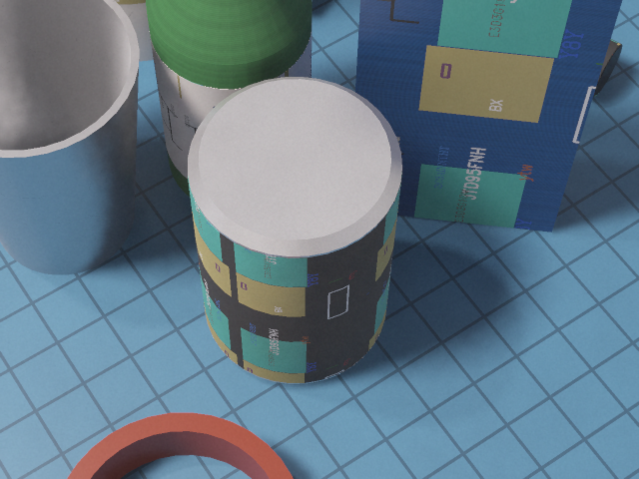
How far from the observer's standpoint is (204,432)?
52.2 cm

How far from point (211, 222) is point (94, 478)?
0.11 metres

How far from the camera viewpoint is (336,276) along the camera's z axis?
484 millimetres

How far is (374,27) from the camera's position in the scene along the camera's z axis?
0.49 m

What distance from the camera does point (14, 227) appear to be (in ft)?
1.77

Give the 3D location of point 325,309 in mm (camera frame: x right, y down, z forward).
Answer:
(2, 25, 502)

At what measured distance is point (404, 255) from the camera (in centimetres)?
58.8

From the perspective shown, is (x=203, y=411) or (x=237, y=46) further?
(x=203, y=411)

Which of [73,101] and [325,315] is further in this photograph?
[73,101]

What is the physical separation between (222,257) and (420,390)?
0.12 m

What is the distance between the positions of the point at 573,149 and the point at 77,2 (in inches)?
7.74

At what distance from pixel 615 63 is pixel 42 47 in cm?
25.3

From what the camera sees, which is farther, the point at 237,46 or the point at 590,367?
the point at 590,367

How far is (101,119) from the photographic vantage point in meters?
0.49

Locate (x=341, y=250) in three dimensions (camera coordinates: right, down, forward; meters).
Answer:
(0.007, 0.004, 0.470)

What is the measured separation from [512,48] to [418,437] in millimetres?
157

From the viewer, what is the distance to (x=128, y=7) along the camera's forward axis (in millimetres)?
605

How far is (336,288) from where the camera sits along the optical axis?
492 millimetres

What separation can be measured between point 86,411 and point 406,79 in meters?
0.18

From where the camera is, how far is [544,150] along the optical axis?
0.54 meters

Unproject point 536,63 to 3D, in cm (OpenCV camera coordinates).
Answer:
(7.7, -6.2, 49.8)
